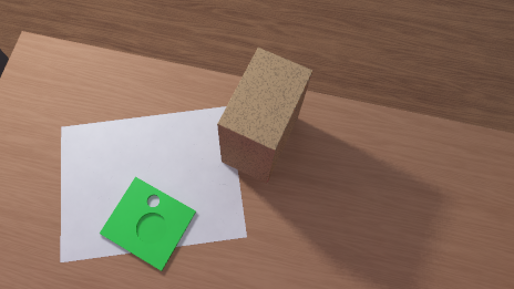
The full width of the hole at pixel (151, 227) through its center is 5.5 centimeters.
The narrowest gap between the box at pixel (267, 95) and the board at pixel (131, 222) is 10.3 centimeters.
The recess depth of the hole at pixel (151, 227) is 0.7 centimeters.
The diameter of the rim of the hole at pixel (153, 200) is 2.3 centimeters.
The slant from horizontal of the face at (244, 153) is 90 degrees.
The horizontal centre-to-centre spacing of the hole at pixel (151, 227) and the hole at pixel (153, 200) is 4.9 centimeters.
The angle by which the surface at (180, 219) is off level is 0 degrees.
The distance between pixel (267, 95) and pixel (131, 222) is 35.3 centimeters.
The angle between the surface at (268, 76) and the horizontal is 0 degrees.
